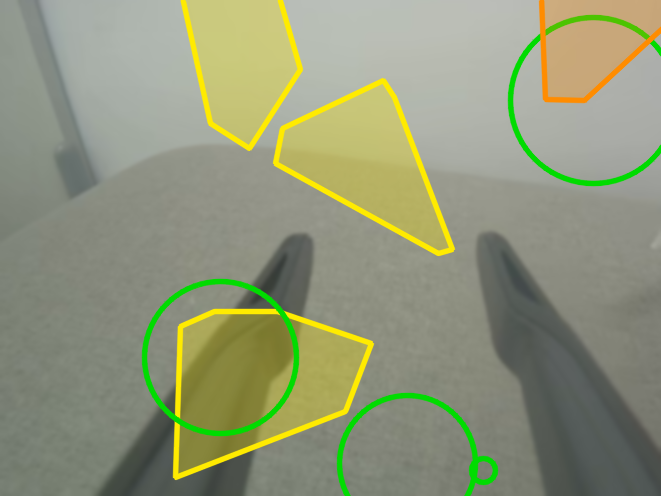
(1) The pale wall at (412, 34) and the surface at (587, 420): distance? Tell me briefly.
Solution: Roughly 561 millimetres in a straight line.
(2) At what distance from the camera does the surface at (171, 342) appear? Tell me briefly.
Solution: Estimated at 259 millimetres.
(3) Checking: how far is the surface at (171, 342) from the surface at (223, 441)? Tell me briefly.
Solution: approx 207 millimetres
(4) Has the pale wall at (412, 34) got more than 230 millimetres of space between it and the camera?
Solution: yes
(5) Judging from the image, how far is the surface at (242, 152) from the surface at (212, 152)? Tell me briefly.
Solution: Estimated: 33 millimetres.
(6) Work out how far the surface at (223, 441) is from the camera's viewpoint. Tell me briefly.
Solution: Approximately 67 millimetres.
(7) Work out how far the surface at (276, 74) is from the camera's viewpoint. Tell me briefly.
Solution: 621 millimetres.
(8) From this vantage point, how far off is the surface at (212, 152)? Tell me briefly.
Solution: Depth: 497 millimetres.
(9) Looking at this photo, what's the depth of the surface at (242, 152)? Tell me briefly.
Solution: Somewhere near 494 millimetres.
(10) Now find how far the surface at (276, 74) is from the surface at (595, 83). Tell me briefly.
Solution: approx 445 millimetres
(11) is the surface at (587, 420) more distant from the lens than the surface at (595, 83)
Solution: no
